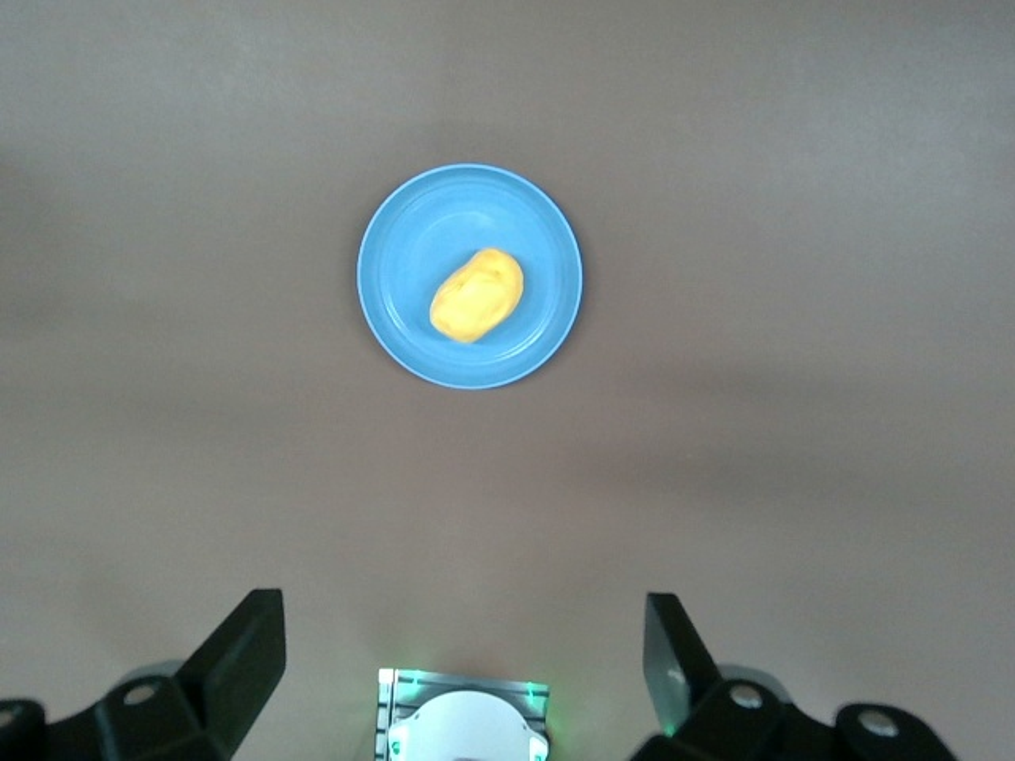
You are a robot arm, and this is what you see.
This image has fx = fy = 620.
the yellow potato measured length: 3.5 inches
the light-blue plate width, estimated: 7.8 inches
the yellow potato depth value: 20.4 inches
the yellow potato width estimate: 2.3 inches
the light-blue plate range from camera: 21.5 inches
